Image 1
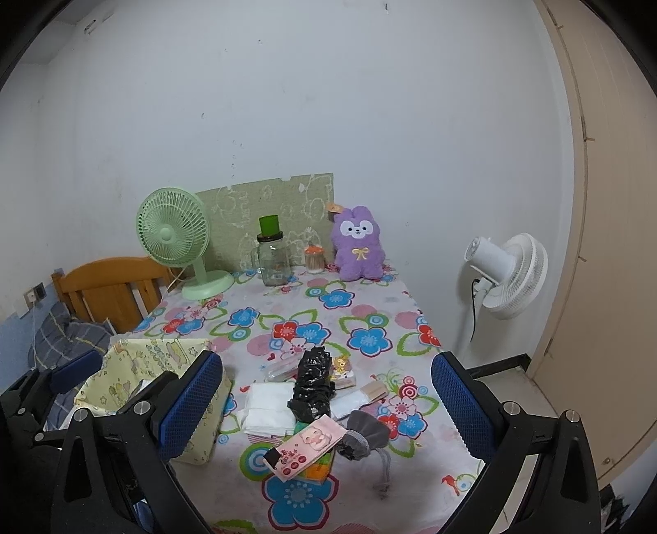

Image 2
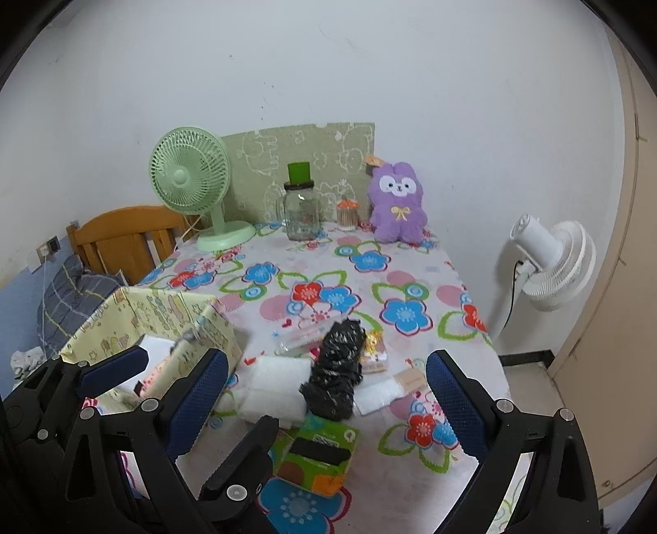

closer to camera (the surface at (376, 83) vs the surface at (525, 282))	surface at (376, 83)
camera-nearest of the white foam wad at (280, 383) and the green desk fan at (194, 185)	white foam wad
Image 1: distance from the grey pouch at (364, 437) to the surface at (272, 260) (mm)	520
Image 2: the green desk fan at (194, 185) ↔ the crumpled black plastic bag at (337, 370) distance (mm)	487
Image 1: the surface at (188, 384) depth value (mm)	81
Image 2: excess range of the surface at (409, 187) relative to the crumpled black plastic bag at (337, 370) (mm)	317
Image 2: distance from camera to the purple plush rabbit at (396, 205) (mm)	554
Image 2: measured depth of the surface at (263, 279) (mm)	475
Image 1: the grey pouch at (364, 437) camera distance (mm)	241
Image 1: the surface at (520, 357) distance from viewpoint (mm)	1087
